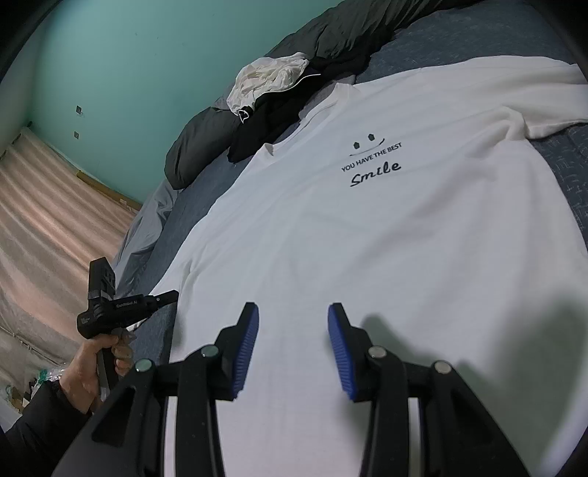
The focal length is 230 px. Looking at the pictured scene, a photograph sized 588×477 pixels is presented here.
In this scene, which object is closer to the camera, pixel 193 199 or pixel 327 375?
pixel 327 375

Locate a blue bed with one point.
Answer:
(478,40)

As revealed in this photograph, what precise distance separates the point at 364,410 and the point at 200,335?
218 millimetres

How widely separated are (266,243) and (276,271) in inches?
1.81

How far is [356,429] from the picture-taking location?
0.290ft

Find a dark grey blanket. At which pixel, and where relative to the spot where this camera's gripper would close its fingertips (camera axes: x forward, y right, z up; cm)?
(206, 147), offset (67.7, -35.1, 46.1)

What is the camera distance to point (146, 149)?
3.679 feet

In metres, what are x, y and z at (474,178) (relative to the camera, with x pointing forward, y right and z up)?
(0.103, 0.116, 0.047)

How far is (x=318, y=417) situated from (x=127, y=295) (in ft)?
3.47

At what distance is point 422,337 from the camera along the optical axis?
0.09 metres

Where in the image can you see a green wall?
(129, 73)

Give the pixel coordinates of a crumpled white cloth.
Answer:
(268,79)

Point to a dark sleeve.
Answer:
(33, 433)

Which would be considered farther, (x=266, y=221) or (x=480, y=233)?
(x=266, y=221)

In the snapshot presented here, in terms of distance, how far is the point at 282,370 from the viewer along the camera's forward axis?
0.475 feet

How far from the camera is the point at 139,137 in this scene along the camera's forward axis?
3.396ft

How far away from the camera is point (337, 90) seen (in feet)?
0.97

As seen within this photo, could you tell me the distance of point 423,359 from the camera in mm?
87

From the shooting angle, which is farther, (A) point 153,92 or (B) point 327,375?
(A) point 153,92

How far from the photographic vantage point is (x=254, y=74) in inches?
20.61

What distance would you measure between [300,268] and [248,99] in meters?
0.60

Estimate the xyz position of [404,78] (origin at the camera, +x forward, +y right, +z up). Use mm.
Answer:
(199, 144, 222)
